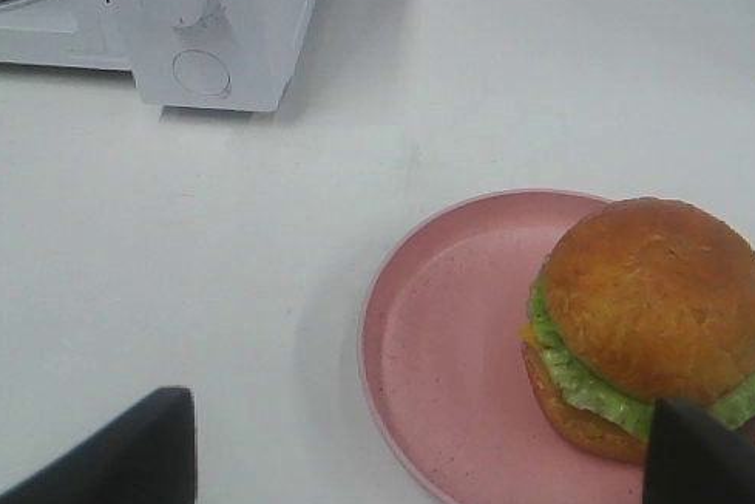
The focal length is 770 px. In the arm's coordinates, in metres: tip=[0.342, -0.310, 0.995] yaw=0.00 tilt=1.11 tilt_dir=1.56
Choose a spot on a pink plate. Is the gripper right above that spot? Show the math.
Pink plate: at (445, 351)
Going straight down, the gripper lands: below the image
Gap right in the image: about 0.020 m
Gap up in the image: about 0.176 m
Image right, in the arm's axes = (cos(yaw), sin(yaw)) = (cos(0.00), sin(0.00)) = (1.000, 0.000)
Image up, in the arm's axes = (-sin(yaw), cos(yaw)) = (0.000, 1.000)
Move = gap right * image right + gap up * image up = 0.020 * (1.000, 0.000) + 0.176 * (0.000, 1.000) = (0.020, 0.176) m
Target = tip + move = (0.342, -0.310) + (0.020, 0.176) = (0.362, -0.134) m
Distance to move = sqrt(0.020^2 + 0.176^2) = 0.177 m
Lined up (within 0.02 m)? 0.177 >= 0.02, so no
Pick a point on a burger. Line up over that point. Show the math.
Burger: at (653, 322)
Going straight down, the gripper lands: below the image
Gap right in the image: about 0.099 m
Gap up in the image: about 0.133 m
Image right, in the arm's axes = (cos(yaw), sin(yaw)) = (cos(0.00), sin(0.00)) = (1.000, 0.000)
Image up, in the arm's axes = (-sin(yaw), cos(yaw)) = (0.000, 1.000)
Move = gap right * image right + gap up * image up = 0.099 * (1.000, 0.000) + 0.133 * (0.000, 1.000) = (0.099, 0.133) m
Target = tip + move = (0.342, -0.310) + (0.099, 0.133) = (0.441, -0.177) m
Distance to move = sqrt(0.099^2 + 0.133^2) = 0.166 m
Lined up to begin with (within 0.02 m)? 0.166 >= 0.02, so no
